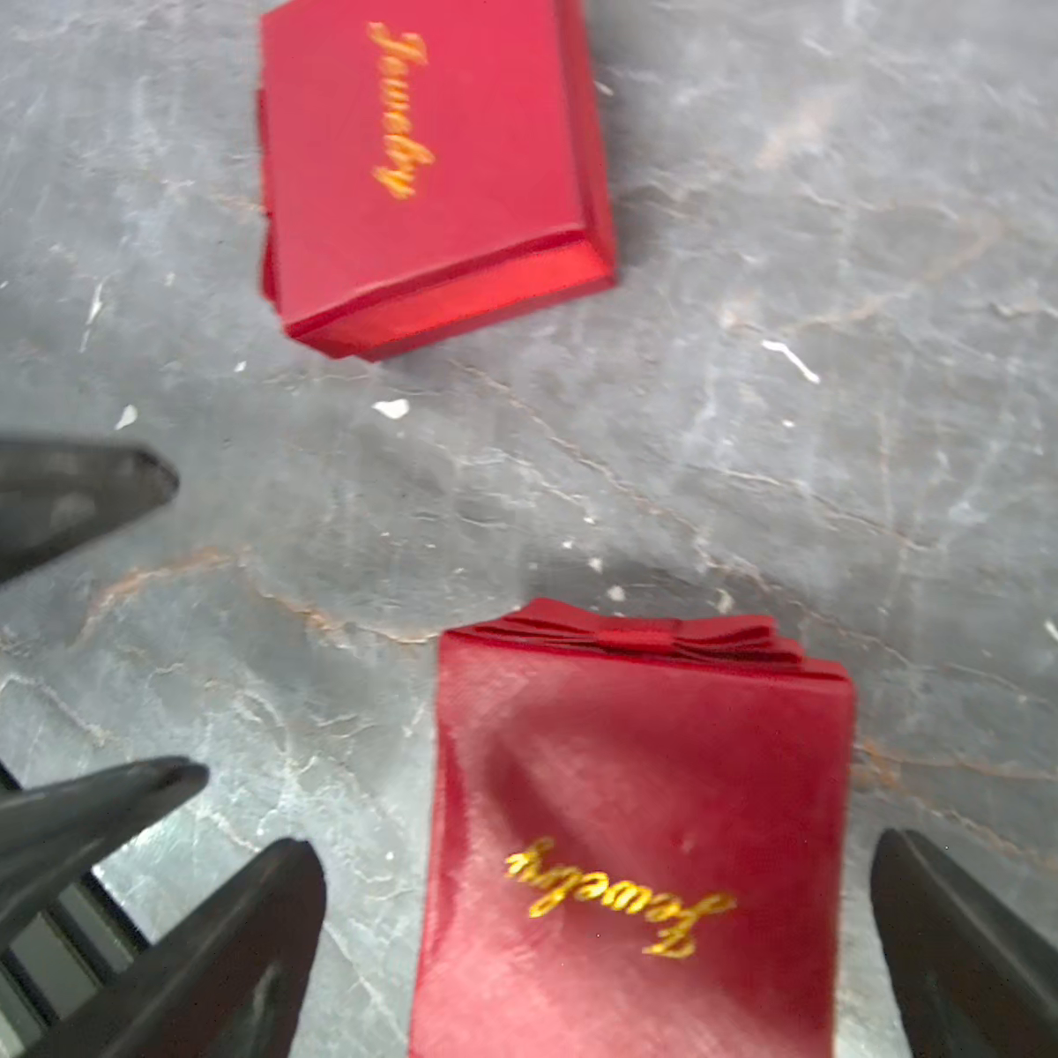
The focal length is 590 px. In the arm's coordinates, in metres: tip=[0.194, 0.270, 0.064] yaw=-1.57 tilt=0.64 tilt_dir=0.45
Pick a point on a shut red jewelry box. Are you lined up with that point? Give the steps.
Shut red jewelry box: at (637, 826)
Where the gripper would land, going straight down: (630, 823)
Error right in the picture ≈ 0.001 m
Error up in the picture ≈ -0.001 m
Picture right, in the arm's axes = (cos(yaw), sin(yaw)) = (cos(-1.57), sin(-1.57)) = (0.001, -1.000)
Picture up, in the arm's axes = (-sin(yaw), cos(yaw)) = (1.000, 0.001)
Move = error right × picture right + error up × picture up = 0.001 × (0.001, -1.000) + (-0.001) × (1.000, 0.001) = (-0.001, -0.001) m
New position = tip + move = (0.194, 0.270) + (-0.001, -0.001) = (0.193, 0.269) m
Distance to move = √((-0.001)² + (-0.001)²) = 0.001 m
Lined up (within 0.02 m)? 0.001 < 0.02, so yes
